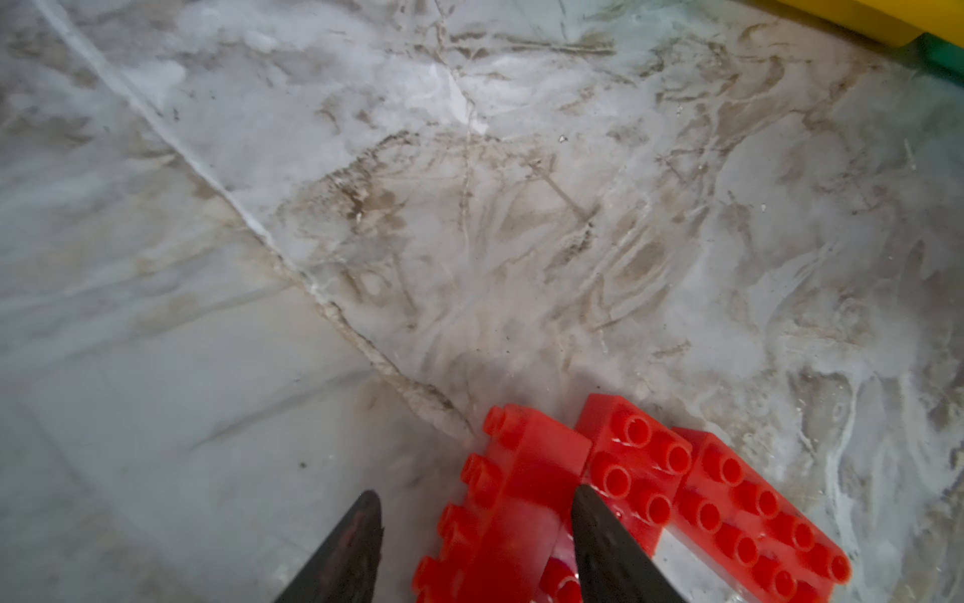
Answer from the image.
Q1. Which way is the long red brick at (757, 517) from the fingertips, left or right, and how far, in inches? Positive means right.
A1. 3.8

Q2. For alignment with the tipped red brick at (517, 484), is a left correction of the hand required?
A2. No

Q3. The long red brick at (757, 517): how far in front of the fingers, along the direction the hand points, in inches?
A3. 0.4

